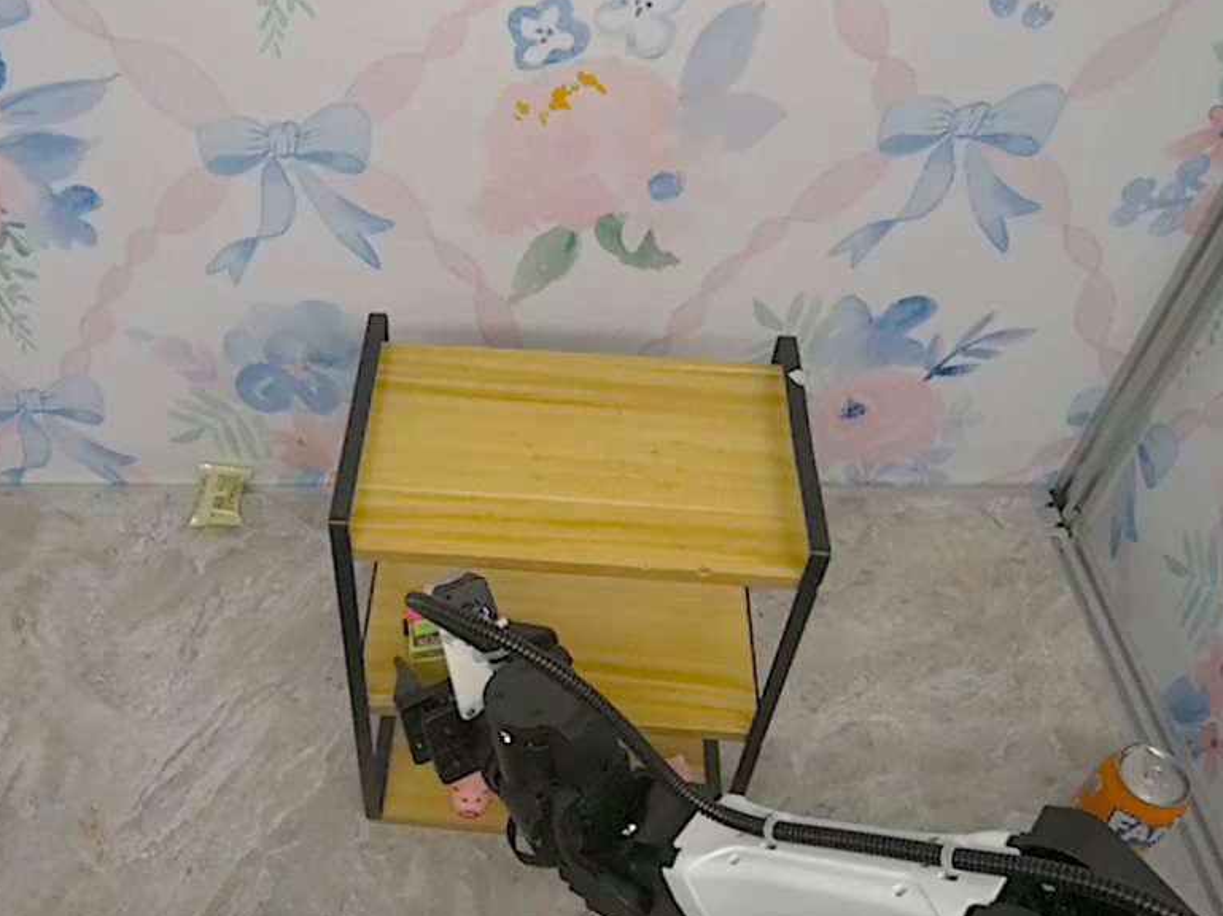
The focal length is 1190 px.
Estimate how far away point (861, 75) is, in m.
0.925
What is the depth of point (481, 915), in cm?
94.1
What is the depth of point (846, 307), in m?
1.093
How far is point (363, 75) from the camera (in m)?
0.931
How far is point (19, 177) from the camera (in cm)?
99.5
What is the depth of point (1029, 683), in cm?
107.8
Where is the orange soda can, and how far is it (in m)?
(1139, 791), 0.883 m
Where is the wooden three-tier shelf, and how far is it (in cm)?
(667, 514), 74.6 cm
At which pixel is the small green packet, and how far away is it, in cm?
(218, 503), 119.9 cm
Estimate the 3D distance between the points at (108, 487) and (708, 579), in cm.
74.0
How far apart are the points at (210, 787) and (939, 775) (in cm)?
62.4
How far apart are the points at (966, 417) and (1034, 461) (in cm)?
10.4
